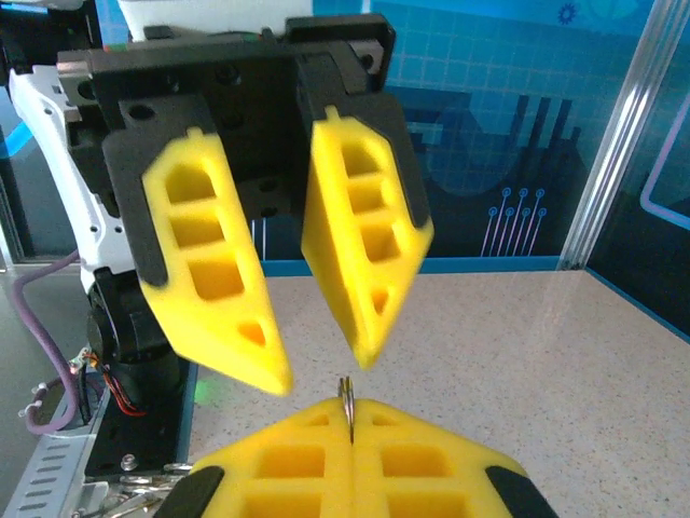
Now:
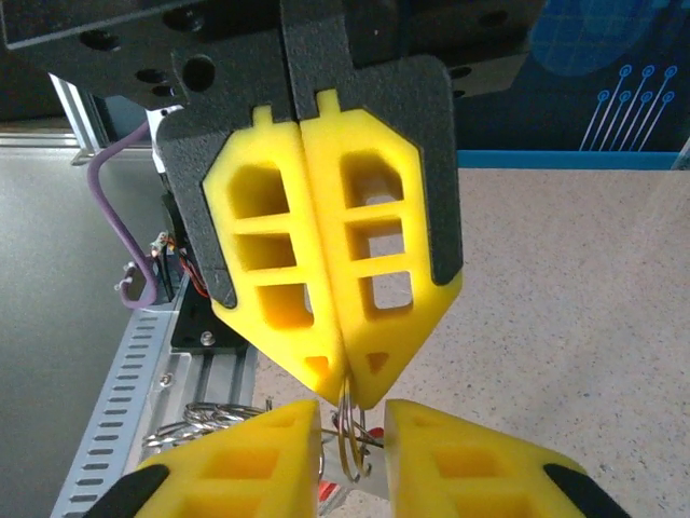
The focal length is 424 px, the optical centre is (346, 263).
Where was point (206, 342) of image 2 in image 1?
[127, 467]
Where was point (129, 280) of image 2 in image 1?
[38, 403]
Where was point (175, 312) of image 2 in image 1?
[91, 436]
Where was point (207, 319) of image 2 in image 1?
[129, 441]
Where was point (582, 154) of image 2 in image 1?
[484, 260]
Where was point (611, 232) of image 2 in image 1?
[516, 326]
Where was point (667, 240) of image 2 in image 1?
[562, 330]
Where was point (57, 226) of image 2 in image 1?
out of view
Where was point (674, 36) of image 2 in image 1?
[536, 167]
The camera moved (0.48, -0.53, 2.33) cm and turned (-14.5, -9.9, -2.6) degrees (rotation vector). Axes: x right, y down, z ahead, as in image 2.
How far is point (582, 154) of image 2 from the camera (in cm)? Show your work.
In image 1: (484, 260)
Lens distortion: small
Corrected for the turn = (484, 260) rotated by (14.5, 9.9, 2.6) degrees = (580, 154)
Disparity in x = 580 − 582 = -2 px, too small to triangulate
Estimated depth ≈ 72.3 cm
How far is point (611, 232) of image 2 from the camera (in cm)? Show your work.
In image 1: (516, 326)
Lens distortion: small
Corrected for the turn = (516, 326) rotated by (14.5, 9.9, 2.6) degrees = (606, 229)
Disparity in x = 606 − 611 = -5 px, too small to triangulate
Estimated depth ≈ 55.4 cm
